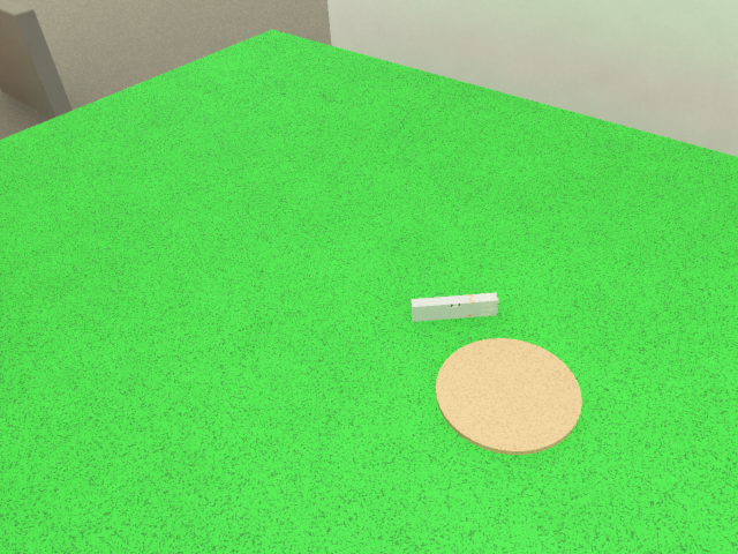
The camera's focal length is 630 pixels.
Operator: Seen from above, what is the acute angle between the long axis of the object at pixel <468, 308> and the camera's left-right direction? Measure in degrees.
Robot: 3
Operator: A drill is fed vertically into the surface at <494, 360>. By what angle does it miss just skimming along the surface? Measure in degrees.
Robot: 90
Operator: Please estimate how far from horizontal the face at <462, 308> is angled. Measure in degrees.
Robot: 88
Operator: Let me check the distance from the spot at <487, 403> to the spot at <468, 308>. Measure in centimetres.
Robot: 9
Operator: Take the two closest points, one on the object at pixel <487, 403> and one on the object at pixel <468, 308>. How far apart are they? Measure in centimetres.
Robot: 3
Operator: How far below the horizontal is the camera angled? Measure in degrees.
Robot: 40
